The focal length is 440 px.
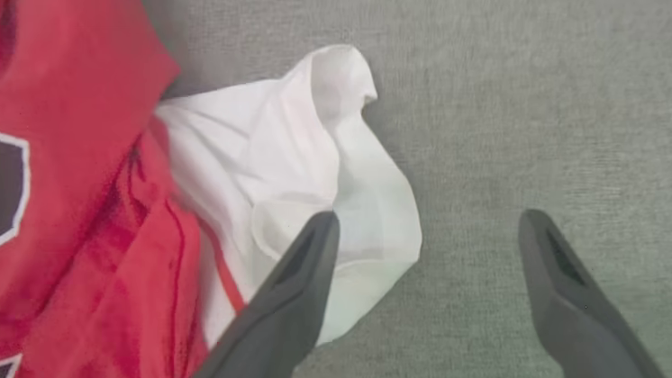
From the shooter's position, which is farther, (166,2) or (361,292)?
(166,2)

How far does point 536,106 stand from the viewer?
170 mm

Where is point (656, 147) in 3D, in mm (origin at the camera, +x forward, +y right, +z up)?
(150, 122, 15)

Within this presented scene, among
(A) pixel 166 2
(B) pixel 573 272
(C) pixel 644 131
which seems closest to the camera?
(B) pixel 573 272

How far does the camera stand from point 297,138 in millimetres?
162

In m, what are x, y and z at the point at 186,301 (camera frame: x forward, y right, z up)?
(0.156, -0.046, -0.036)

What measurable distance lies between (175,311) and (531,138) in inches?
5.61

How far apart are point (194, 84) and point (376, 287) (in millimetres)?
136

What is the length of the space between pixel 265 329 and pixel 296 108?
0.100 metres

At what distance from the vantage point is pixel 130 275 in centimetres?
16.1

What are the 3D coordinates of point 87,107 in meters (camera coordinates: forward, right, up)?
(0.178, -0.090, 0.031)

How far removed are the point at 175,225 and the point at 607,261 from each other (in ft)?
0.494

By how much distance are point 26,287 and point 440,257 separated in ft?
0.478

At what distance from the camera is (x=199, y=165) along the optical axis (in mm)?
176

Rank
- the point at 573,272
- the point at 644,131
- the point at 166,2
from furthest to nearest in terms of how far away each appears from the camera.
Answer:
the point at 166,2 → the point at 644,131 → the point at 573,272

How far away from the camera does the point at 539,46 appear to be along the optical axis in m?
0.176

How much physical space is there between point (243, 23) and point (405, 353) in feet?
0.565

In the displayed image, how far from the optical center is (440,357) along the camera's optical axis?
0.162m

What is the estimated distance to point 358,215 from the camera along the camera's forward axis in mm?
156

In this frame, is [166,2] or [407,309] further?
[166,2]

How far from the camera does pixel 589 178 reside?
0.516ft

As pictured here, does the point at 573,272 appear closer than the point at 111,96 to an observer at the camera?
Yes

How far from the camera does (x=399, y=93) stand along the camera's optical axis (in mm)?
191
